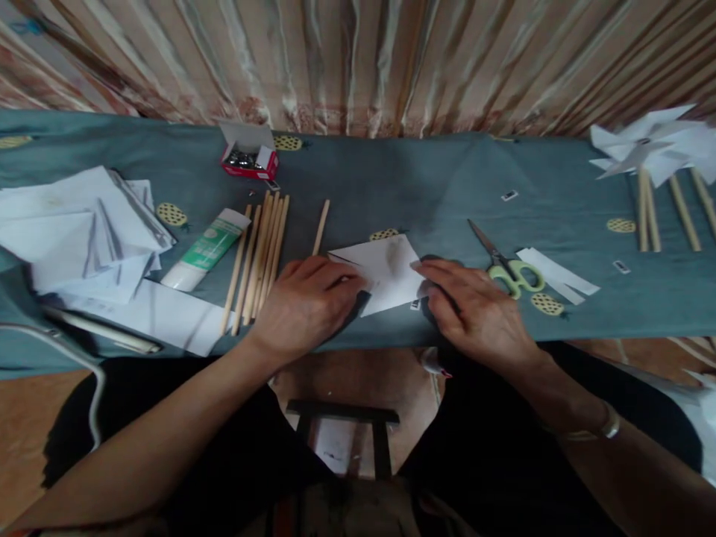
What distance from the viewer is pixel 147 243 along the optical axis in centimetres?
23.0

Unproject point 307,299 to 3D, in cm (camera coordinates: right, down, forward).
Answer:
(-3.8, 3.1, 17.7)

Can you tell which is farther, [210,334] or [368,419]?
[368,419]

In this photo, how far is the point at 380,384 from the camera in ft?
2.111

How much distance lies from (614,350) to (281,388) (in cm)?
105.1

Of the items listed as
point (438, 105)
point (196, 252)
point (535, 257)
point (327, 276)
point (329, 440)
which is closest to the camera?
point (327, 276)

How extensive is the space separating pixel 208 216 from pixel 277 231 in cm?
8.4

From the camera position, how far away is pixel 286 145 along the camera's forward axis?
11.59 inches

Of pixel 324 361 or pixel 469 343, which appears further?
pixel 324 361

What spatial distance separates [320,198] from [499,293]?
0.229 metres

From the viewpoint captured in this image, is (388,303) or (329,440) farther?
(329,440)

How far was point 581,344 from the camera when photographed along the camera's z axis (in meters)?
0.814

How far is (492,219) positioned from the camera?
1.032ft

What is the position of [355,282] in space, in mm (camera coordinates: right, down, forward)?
(-3, 18, 222)

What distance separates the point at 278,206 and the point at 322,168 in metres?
0.084

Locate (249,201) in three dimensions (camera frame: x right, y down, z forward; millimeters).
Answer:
(-127, -104, 275)

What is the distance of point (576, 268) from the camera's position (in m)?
0.312

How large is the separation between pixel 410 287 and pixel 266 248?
171 mm

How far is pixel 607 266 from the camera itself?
32.1 centimetres

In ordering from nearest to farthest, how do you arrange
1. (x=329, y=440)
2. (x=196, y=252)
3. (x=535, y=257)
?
(x=196, y=252)
(x=535, y=257)
(x=329, y=440)

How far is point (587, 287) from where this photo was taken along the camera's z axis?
305 millimetres

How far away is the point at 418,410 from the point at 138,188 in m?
0.854

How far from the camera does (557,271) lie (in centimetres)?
30.5
